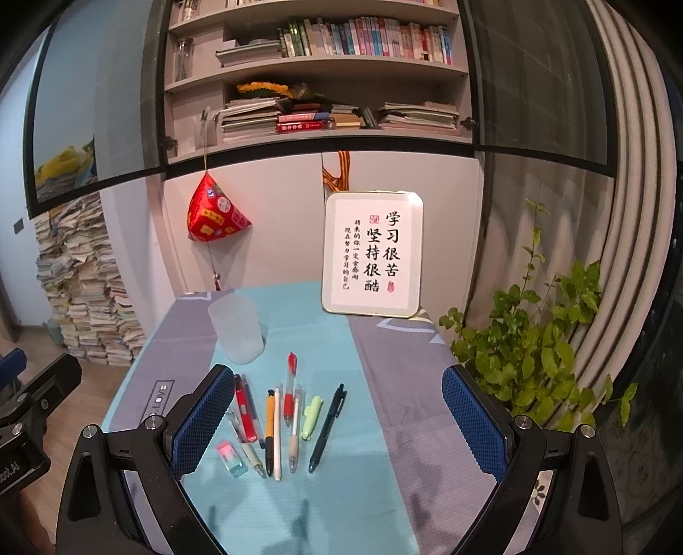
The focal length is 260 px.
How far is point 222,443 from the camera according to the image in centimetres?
27.0

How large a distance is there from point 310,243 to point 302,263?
7.2 cm

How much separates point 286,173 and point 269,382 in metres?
0.58

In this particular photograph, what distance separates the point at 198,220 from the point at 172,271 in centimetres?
30.5

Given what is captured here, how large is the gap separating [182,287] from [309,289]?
536 mm

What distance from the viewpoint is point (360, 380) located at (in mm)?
369

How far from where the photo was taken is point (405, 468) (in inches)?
9.49

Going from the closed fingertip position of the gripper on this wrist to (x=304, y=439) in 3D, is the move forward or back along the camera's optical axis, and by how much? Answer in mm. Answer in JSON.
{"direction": "forward", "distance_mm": 153}

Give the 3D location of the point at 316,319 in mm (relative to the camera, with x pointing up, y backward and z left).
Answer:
(-54, -507, 44)

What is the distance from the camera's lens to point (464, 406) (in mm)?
84

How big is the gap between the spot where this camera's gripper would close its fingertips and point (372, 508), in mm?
203

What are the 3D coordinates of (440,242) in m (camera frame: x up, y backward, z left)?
(0.168, -0.849, -0.347)

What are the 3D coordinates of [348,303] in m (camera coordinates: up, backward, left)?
(-0.024, -0.513, -0.018)

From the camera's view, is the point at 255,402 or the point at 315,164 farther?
the point at 315,164

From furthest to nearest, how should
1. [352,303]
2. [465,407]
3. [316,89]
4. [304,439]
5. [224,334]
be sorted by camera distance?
[316,89]
[352,303]
[224,334]
[304,439]
[465,407]

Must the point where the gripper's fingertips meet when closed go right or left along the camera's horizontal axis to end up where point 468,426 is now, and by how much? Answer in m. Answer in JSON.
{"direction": "right", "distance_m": 0.046}

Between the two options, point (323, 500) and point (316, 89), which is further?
point (316, 89)

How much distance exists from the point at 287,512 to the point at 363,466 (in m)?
0.10

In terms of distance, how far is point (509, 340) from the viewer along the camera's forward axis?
537 mm

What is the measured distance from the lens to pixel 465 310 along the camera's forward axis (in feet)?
3.36

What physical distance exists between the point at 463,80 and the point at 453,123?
18.0cm

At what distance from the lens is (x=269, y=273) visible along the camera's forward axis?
844 millimetres

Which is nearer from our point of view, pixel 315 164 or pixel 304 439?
pixel 304 439

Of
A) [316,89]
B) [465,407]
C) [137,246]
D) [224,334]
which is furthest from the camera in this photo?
[316,89]

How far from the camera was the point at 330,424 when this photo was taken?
30.0cm

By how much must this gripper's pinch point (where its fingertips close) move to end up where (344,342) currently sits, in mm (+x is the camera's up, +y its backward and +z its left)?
(-51, -315, -8)

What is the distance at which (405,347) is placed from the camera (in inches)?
16.75
